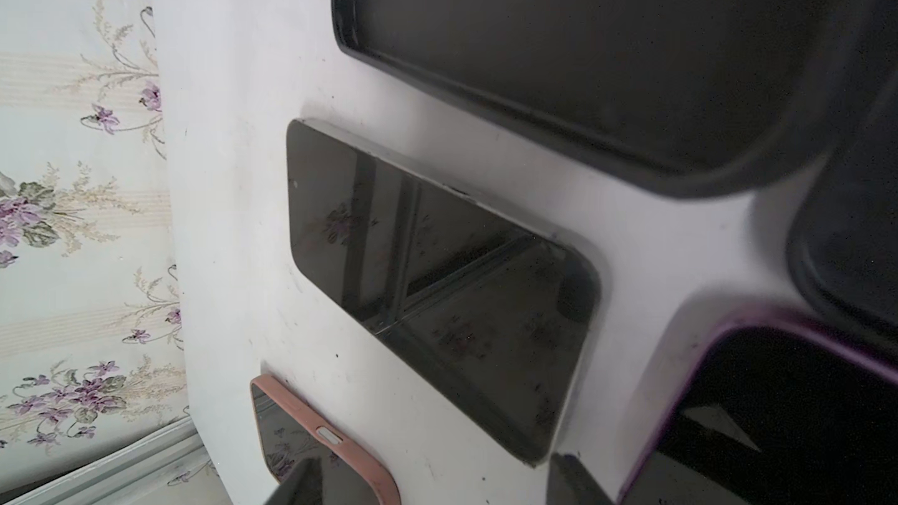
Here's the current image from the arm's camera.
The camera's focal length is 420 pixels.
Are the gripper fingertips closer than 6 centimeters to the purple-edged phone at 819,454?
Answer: No
